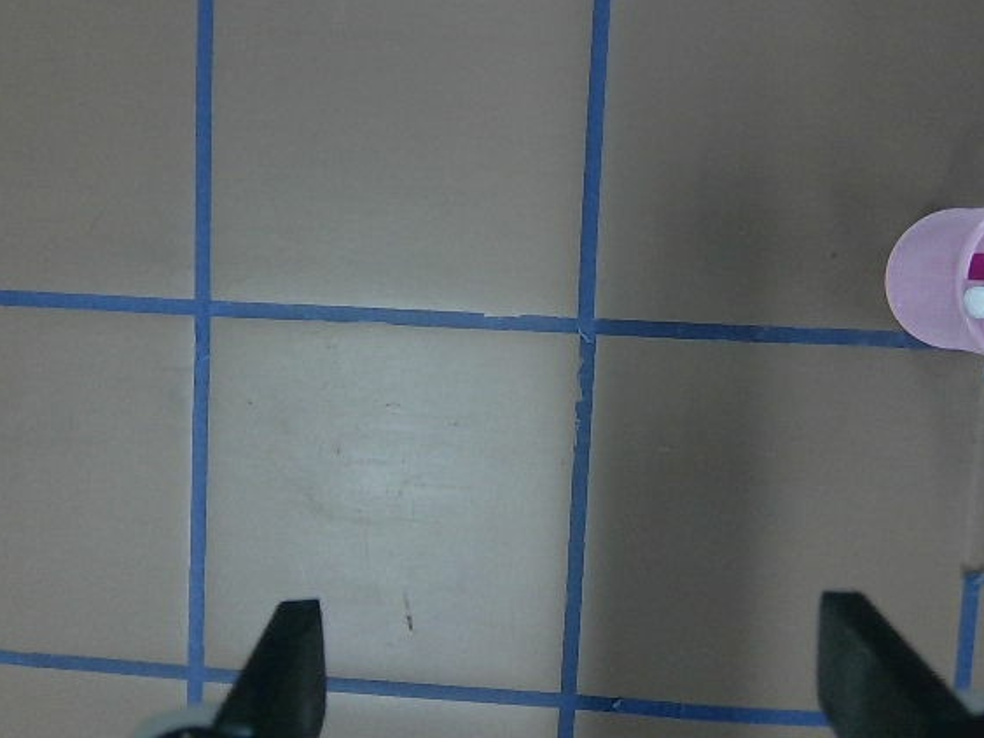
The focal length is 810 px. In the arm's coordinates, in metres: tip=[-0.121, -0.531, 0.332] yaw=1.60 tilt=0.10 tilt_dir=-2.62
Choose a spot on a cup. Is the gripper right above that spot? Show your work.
Cup: pixel (928, 291)
Going straight down, the gripper lands at: (555, 401)
Offset right in the image ≈ 0.195 m
Offset up in the image ≈ 0.063 m
Image right, in the arm's axes = (cos(yaw), sin(yaw)) = (cos(1.60), sin(1.60)) = (-0.029, 1.000)
Image up, in the arm's axes = (-sin(yaw), cos(yaw)) = (-1.000, -0.029)
Move = offset right * image right + offset up * image up = 0.195 * (-0.029, 1.000) + 0.063 * (-1.000, -0.029) = (-0.069, 0.193) m
Target = tip + move = (-0.121, -0.531) + (-0.069, 0.193) = (-0.190, -0.338) m
Distance to move = sqrt((-0.069)^2 + 0.193^2) = 0.205 m
Lined up (within 0.02 m)? 0.205 >= 0.02, so no
